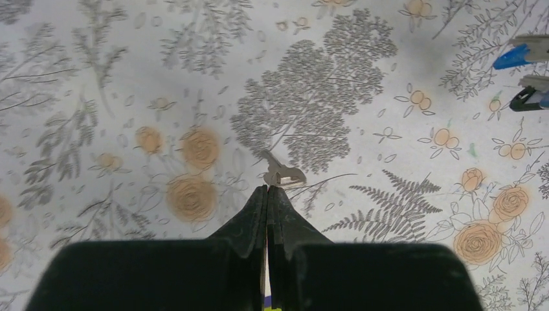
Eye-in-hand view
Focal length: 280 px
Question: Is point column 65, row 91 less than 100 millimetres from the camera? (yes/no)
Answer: no

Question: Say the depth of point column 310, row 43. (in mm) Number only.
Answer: 193

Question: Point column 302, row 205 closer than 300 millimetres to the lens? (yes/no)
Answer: yes

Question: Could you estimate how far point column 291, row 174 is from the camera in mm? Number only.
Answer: 217

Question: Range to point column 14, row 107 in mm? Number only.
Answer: 204

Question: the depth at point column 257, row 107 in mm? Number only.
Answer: 204

